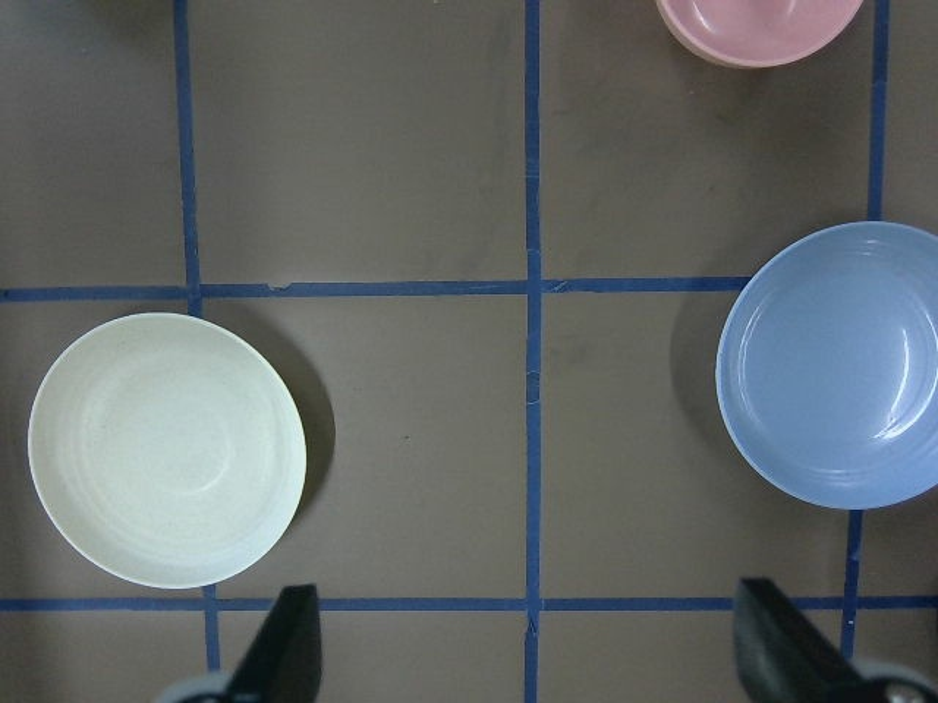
From the hand's current position, the blue plate near (828, 343) is to the right.
From the hand's current position, the pink plate near (730, 32) is to the right.
The gripper's remaining advance to be level with the blue plate near (828, 343) is thirteen inches.
Measured along the approach axis, the fingertips are short of the pink plate near (730, 32) by thirteen inches.
